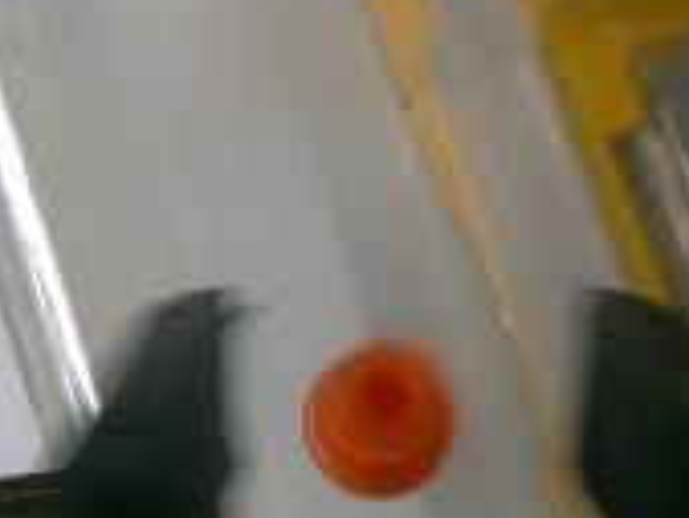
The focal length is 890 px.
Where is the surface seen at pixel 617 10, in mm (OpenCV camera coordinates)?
(61, -55, 205)

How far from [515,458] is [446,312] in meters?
0.057

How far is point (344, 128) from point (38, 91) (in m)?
0.188

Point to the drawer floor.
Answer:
(148, 157)

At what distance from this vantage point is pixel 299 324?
1.019 ft

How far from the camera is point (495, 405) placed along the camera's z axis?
30.8 cm

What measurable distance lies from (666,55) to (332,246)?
139 mm

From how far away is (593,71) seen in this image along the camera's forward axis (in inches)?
8.23

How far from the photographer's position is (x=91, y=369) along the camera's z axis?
0.115 meters

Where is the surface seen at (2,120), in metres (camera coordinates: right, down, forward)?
(-0.048, -0.019, 0.127)

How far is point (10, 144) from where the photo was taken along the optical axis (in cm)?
12.6

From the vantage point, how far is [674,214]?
207mm

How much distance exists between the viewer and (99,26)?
0.492ft

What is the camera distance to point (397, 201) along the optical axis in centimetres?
31.9
